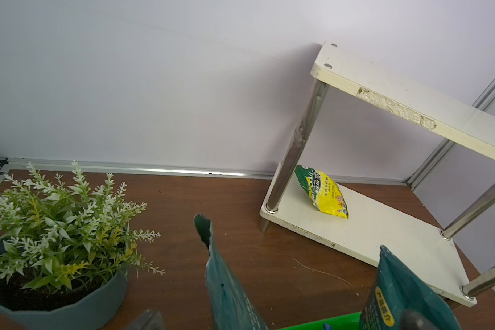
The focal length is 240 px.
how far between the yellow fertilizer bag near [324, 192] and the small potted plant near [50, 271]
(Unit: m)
0.456
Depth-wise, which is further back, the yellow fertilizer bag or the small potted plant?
yellow fertilizer bag
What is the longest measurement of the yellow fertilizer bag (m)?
0.132
